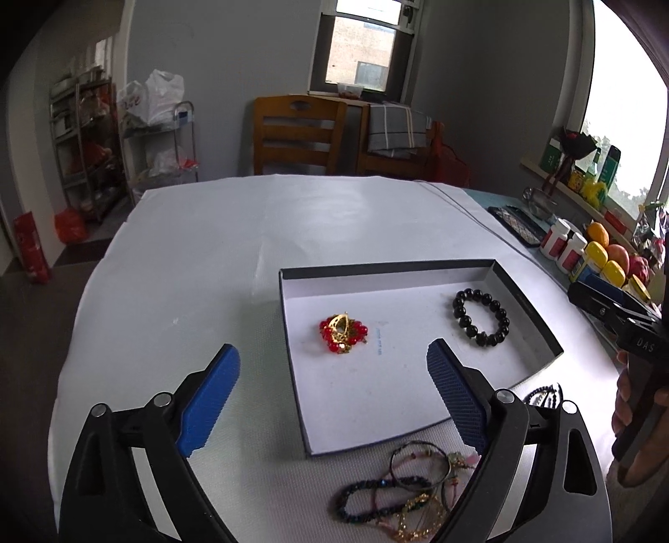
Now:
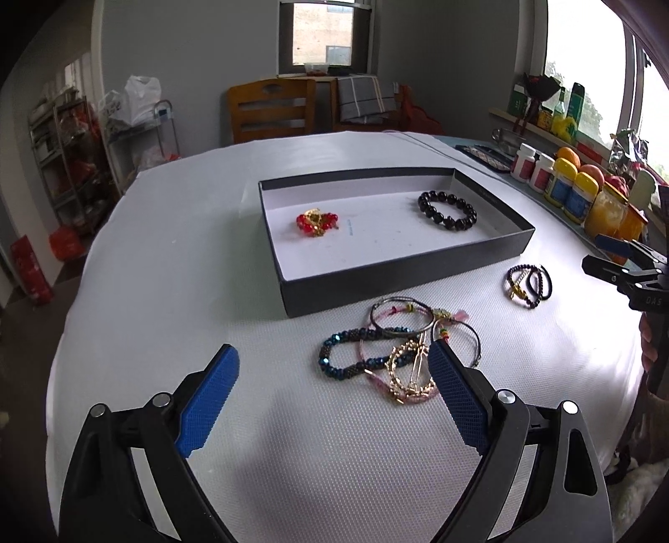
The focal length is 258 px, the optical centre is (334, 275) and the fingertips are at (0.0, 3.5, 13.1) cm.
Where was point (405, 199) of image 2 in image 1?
[440, 298]
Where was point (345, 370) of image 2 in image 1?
[360, 517]
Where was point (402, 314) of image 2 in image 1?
[420, 461]
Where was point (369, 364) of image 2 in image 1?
[383, 513]
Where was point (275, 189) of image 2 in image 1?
[297, 278]
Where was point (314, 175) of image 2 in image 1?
[343, 267]
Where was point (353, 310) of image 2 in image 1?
[373, 456]
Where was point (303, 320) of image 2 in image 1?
[323, 464]
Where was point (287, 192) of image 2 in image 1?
[311, 283]
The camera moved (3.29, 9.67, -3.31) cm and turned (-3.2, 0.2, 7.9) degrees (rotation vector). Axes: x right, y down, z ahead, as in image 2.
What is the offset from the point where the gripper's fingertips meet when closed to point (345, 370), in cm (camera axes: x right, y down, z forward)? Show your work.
Same point in image 1: (360, 517)
Lens distortion: too large to triangulate
Depth by eye ~ 15.9 cm
Right of the camera ~ 0.7 cm
Down from the camera ~ 6.1 cm
From the fingertips = (right, down, depth) - fingertips = (0.7, 6.1, 15.9) - (0.0, 3.5, 13.1) = (0.7, 2.6, 2.8) cm
Between the fingers? no
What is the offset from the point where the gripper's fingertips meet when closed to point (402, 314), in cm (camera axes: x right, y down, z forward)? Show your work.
Same point in image 1: (420, 461)
Lens distortion: too large to triangulate
Depth by eye ~ 20.0 cm
Right of the camera = (x - centre x) * depth / focal length = (402 - 334) * 20.0 / 258 = 5.3 cm
Down from the camera = (y - centre y) * depth / focal length = (314 - 275) * 20.0 / 258 = 3.0 cm
From the fingertips = (right, down, depth) - fingertips = (5.3, 3.0, 20.0) - (0.0, 3.5, 13.1) = (5.3, -0.5, 6.9) cm
Between the fingers? no
